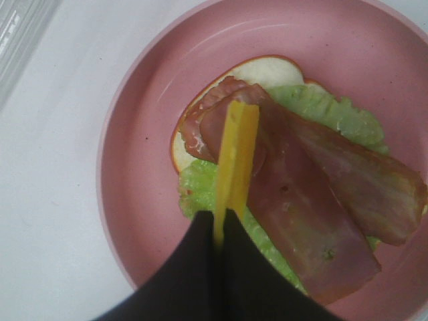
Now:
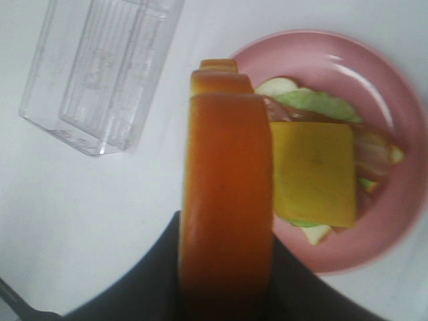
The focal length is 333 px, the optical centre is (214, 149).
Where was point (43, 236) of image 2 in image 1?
out of view
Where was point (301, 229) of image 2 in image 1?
hidden
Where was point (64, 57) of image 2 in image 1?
out of view
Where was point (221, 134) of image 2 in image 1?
moved
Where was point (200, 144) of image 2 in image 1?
moved
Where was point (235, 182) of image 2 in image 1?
moved
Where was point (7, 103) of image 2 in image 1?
out of view
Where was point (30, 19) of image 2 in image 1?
out of view
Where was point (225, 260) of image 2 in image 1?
moved
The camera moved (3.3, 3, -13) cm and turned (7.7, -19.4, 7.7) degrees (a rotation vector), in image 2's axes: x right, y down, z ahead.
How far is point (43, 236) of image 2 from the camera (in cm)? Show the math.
Match in image 1: out of view, so can't triangulate
Depth by eye ~ 45.0 cm
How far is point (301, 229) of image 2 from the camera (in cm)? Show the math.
Match in image 1: hidden, so can't triangulate
Depth by eye ~ 28.8 cm
